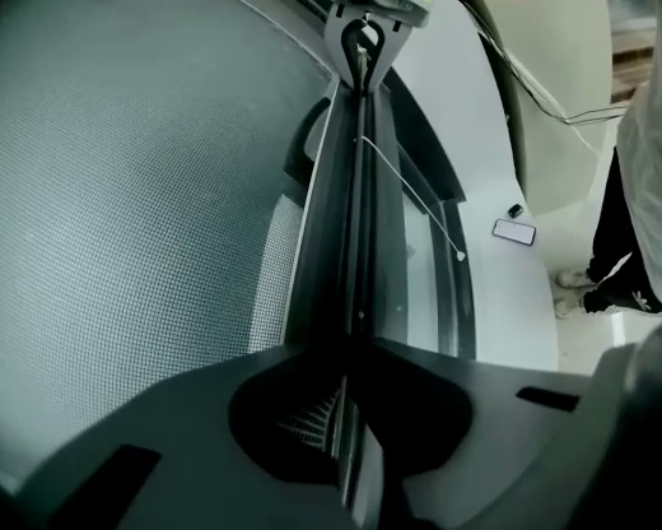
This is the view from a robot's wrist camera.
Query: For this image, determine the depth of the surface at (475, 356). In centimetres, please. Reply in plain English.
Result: From the viewpoint of this photo, the surface at (475, 356) is 56.8 cm away.
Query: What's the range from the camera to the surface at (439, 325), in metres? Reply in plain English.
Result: Along the camera's viewing axis, the surface at (439, 325) is 0.681 m out.
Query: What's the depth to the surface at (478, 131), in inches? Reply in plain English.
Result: From where the picture was taken, the surface at (478, 131) is about 18.0 in away.
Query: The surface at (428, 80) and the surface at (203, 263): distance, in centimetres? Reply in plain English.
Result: distance from the surface at (428, 80) to the surface at (203, 263) is roughly 65.2 cm
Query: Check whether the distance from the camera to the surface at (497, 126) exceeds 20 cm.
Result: yes
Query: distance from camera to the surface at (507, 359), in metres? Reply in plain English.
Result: Seen from the camera, the surface at (507, 359) lies at a depth of 0.489 m.
